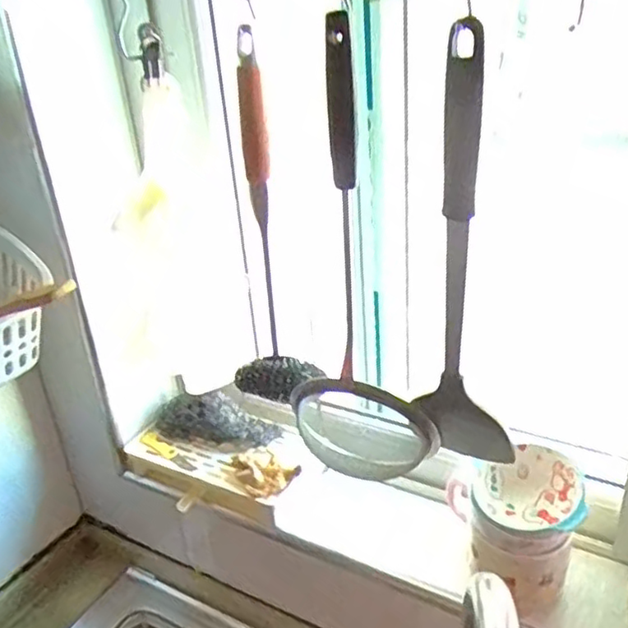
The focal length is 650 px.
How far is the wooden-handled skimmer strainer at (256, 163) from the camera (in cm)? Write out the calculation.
Opposite edges: (239, 26), (315, 377)
Real size ≈ 29.4 cm
Apparent size = √((315 − 239)² + (377 − 26)²) = 359 px
Depth = focal length × real size / apparent size = 650 × 29.4 / 359 = 53.2 cm
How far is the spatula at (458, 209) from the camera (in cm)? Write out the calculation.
Opposite edges: (458, 19), (487, 462)
Real size ≈ 32.1 cm
Apparent size = √((487 − 458)² + (462 − 19)²) = 444 px
Depth = focal length × real size / apparent size = 650 × 32.1 / 444 = 47.0 cm
